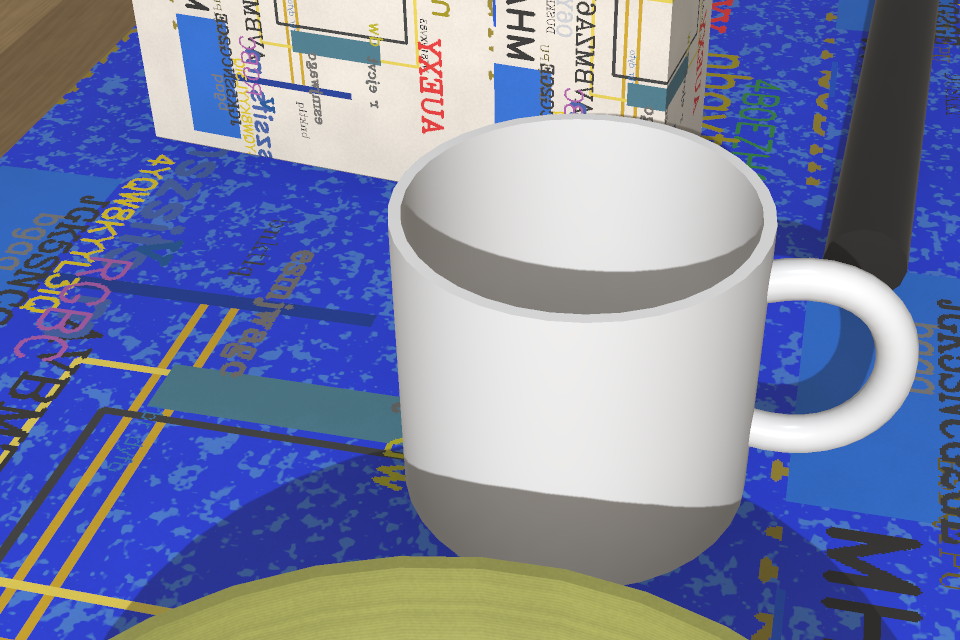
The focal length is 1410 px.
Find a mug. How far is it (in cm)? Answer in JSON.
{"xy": [607, 394], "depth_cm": 30.6}
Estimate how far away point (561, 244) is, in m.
0.387
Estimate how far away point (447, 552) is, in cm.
35.3
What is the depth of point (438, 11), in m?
0.450
